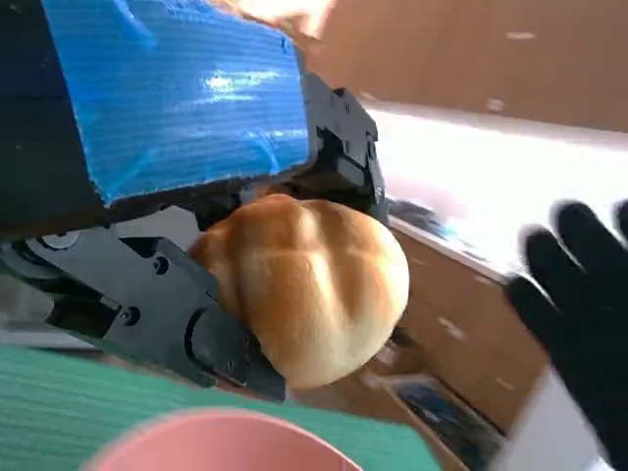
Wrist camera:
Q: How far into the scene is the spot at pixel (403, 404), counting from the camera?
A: 4.9 ft
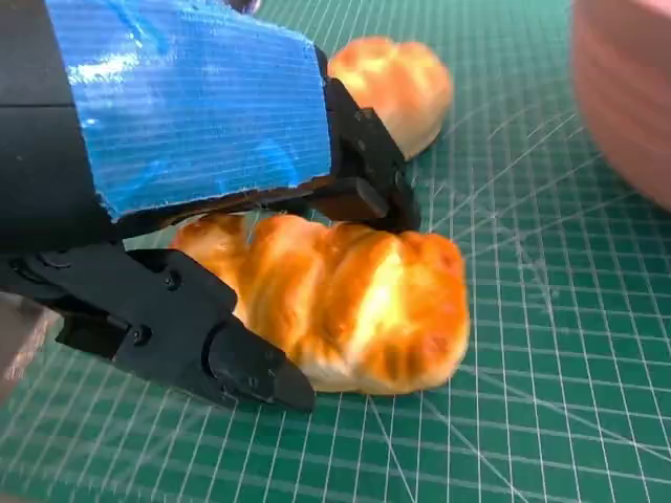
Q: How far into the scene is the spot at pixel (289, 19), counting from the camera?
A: 1.1 ft
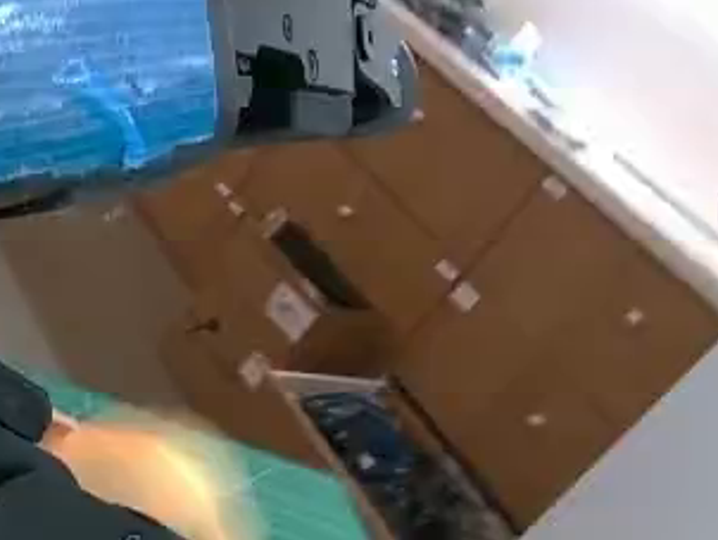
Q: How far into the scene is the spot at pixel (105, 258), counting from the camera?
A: 7.3 ft
